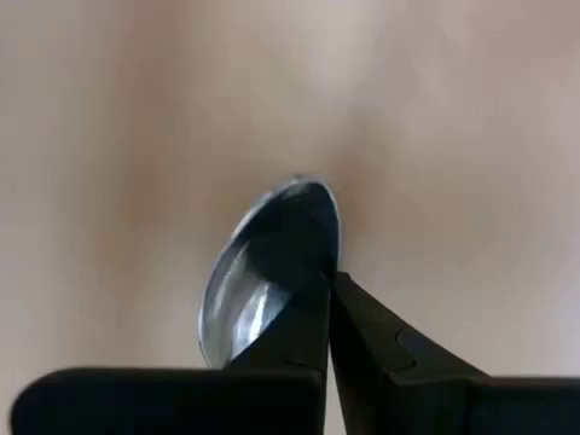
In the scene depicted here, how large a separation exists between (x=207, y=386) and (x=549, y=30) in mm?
104

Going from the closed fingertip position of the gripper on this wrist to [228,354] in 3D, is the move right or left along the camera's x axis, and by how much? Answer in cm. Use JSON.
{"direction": "left", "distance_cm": 2.7}

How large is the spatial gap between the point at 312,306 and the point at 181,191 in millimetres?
40

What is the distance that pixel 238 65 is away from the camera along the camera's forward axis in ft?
0.273

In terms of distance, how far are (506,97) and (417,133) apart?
0.076 ft

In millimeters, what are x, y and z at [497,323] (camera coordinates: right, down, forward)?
(63, 32, 117)

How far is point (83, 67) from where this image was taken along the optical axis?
0.080 metres

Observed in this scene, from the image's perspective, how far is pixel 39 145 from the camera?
3.29 inches

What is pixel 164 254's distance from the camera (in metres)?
0.096

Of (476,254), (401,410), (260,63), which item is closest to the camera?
(401,410)

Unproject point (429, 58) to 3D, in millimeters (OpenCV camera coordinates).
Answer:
(31, -36, 88)

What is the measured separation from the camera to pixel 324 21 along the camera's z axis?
3.24 inches

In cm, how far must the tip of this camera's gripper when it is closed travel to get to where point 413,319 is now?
2.7

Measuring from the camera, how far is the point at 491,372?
12.4cm

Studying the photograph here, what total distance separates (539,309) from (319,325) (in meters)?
0.084

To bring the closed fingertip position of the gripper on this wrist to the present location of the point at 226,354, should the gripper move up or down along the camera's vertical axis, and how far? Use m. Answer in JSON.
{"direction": "down", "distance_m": 0.018}

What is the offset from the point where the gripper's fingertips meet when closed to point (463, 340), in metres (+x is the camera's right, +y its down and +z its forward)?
(0.042, 0.018, 0.009)

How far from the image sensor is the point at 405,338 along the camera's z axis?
0.068m

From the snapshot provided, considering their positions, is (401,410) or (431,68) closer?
(401,410)

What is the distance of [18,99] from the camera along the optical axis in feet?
0.263

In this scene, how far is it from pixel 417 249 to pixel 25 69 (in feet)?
0.325

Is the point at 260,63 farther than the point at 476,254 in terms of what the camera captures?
No

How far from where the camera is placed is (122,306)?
0.099 metres

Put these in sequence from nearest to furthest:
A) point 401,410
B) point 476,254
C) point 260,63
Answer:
point 401,410, point 260,63, point 476,254

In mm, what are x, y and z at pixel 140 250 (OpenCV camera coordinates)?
(-36, 8, 95)

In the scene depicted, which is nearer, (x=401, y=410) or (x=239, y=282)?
(x=401, y=410)

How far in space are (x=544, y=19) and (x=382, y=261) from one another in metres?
0.068
